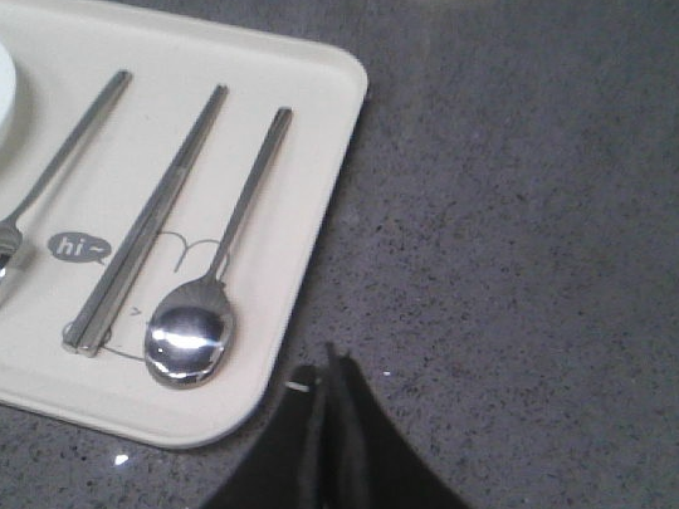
I'm checking: the surface at (311, 429) further than 15 cm from the camera? (yes/no)
No
I'm checking: the surface at (135, 338) further than 59 cm from the camera? (yes/no)
No
I'm checking: the surface at (242, 45) further than 18 cm from the camera? (yes/no)
Yes
